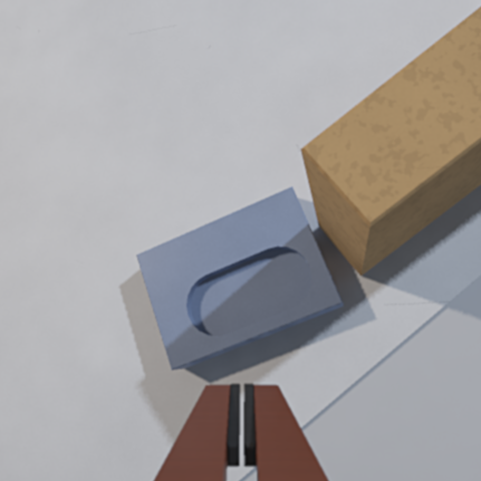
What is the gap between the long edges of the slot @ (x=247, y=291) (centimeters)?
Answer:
2.8
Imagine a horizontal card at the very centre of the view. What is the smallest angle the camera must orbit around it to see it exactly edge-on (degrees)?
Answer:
71
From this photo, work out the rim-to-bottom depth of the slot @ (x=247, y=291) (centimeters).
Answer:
0.6
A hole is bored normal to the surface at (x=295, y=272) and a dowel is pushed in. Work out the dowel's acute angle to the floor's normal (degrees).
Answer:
0
